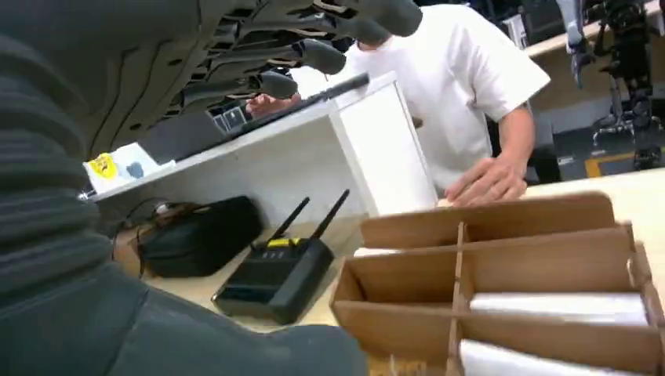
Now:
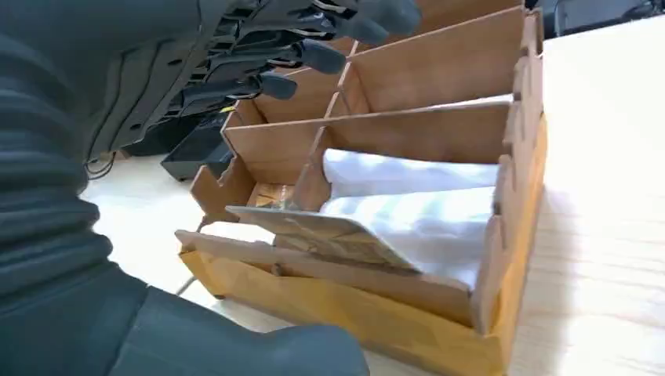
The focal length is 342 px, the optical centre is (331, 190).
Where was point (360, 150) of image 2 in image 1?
[494, 343]
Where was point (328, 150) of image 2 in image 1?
[463, 342]
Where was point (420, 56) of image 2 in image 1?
[527, 255]
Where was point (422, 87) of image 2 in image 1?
[527, 276]
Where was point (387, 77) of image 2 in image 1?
[493, 266]
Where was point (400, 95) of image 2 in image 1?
[505, 281]
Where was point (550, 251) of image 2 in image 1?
out of view
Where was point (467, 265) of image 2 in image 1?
out of view
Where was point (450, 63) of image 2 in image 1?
[555, 263]
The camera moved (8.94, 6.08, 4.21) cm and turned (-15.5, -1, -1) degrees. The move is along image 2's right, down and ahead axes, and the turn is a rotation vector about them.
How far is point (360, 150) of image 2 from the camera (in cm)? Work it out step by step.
Match in image 1: (494, 343)
Lens distortion: small
Without the rotation = (494, 343) rotated by (15.5, 1, 1) degrees = (487, 245)
Shift in x = 487 − 360 = 127 px
Pixels from centre = 487 − 331 = 156 px
Depth = (focal length × move right − pixels from centre × move ahead) / shift = (342 × 8.94 − 156 × 4.21) / 127 = (3057.48 − 656.76) / 127 = 2400.72 / 127 = 18.9 cm
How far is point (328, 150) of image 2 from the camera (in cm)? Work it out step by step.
Match in image 1: (463, 342)
Lens distortion: small
Without the rotation = (463, 342) rotated by (15.5, 1, 1) degrees = (458, 244)
Shift in x = 458 − 328 = 130 px
Pixels from centre = 458 − 331 = 127 px
Depth = (focal length × move right − pixels from centre × move ahead) / shift = (342 × 8.94 − 127 × 4.21) / 130 = (3057.48 − 534.67) / 130 = 2522.81 / 130 = 19.4 cm
